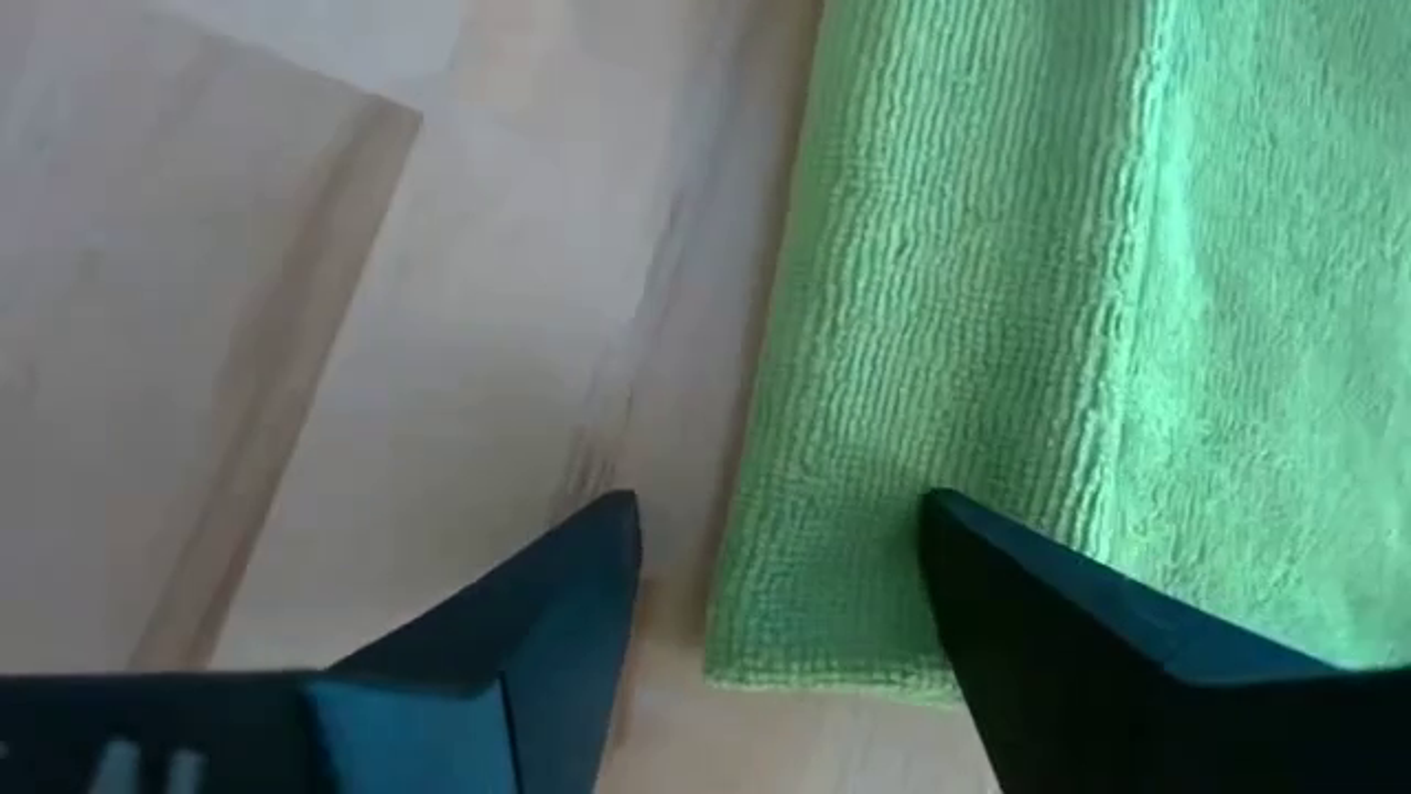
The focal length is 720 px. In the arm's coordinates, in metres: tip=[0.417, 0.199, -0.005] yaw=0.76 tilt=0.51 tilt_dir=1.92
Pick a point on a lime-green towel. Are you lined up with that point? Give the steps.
Lime-green towel: at (1090, 338)
Spot straight below the gripper: (784, 522)
Error right in the image: about 0.046 m
Error up in the image: about 0.028 m
Image right, in the arm's axes = (cos(yaw), sin(yaw)) = (cos(0.76), sin(0.76)) = (0.725, 0.689)
Image up, in the arm's axes = (-sin(yaw), cos(yaw)) = (-0.689, 0.725)
Move = error right * image right + error up * image up = 0.046 * (0.725, 0.689) + 0.028 * (-0.689, 0.725) = (0.014, 0.052) m
Goal = tip + move = (0.417, 0.199) + (0.014, 0.052) = (0.431, 0.251) m
Length of the move = sqrt(0.014^2 + 0.052^2) = 0.054 m
Lined up (within 0.02 m)? 0.054 >= 0.02, so no
